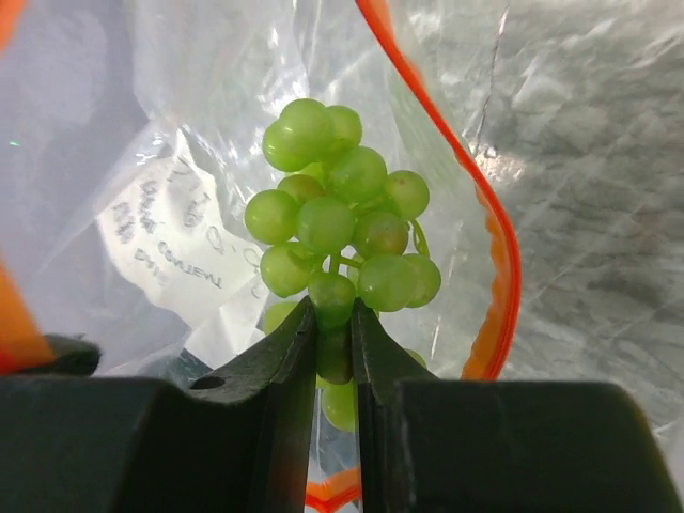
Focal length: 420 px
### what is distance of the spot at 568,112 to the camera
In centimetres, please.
I'd say 17.5 cm.

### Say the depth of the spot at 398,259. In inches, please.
Depth: 5.0 in.

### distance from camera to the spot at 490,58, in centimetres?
Around 19.1 cm.

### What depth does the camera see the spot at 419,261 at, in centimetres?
It's roughly 14.2 cm from the lens.

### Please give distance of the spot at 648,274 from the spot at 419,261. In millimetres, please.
Best guess: 103 mm.

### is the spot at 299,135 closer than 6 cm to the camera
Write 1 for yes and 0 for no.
0

